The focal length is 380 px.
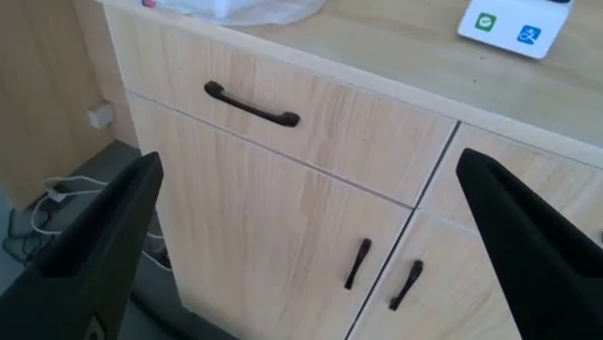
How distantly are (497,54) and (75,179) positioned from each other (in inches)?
58.13

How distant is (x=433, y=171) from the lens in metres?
0.42

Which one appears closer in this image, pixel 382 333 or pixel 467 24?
pixel 467 24

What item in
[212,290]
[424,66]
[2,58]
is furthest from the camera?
[2,58]

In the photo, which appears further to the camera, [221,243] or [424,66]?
[221,243]

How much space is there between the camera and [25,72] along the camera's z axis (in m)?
1.16

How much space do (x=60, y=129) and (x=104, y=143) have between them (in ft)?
0.71

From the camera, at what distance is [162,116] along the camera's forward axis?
1.836 feet

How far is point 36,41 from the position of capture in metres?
1.16

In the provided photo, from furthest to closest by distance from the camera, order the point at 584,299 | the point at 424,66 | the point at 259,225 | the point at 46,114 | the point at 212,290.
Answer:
the point at 46,114 → the point at 212,290 → the point at 259,225 → the point at 424,66 → the point at 584,299

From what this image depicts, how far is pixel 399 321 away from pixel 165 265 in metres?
0.84

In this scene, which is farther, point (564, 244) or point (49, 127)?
point (49, 127)

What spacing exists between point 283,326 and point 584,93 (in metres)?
0.73

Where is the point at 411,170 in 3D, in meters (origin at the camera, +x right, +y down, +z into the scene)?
(0.122, 0.001, 0.436)

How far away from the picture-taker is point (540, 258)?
86 millimetres

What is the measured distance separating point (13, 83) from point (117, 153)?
451 millimetres

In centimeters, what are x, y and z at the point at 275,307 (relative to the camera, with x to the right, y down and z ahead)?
(-5.8, 30.3, 83.6)

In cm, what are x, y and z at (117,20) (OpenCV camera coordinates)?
(-23.0, -18.6, 47.0)

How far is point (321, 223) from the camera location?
566mm

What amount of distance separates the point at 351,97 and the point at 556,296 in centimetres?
34.1

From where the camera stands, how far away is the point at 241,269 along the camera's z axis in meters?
0.78

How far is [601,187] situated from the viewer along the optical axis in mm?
362

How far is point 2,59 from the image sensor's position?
42.84 inches
